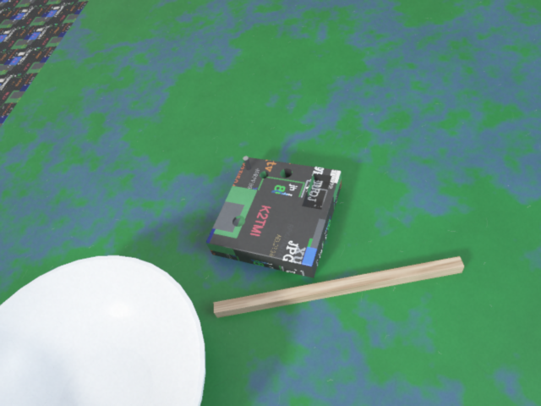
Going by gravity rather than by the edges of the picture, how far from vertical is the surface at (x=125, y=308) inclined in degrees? About 49 deg.
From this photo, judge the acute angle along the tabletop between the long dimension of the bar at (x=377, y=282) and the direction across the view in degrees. About 7 deg.
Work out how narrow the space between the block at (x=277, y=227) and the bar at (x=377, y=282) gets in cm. About 1 centimeter.
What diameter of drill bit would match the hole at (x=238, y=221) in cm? About 1 centimeter.
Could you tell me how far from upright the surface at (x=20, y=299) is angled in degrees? About 15 deg.
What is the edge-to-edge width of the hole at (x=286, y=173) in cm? About 1 centimeter.
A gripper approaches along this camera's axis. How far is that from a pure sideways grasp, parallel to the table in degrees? About 53 deg.
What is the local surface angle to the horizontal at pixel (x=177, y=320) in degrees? About 51 deg.
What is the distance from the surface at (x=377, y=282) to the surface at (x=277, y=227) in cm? About 9 centimeters.
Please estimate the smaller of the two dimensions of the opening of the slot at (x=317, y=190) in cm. About 2 centimeters.
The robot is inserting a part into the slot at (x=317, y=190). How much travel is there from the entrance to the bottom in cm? About 1 centimeter.
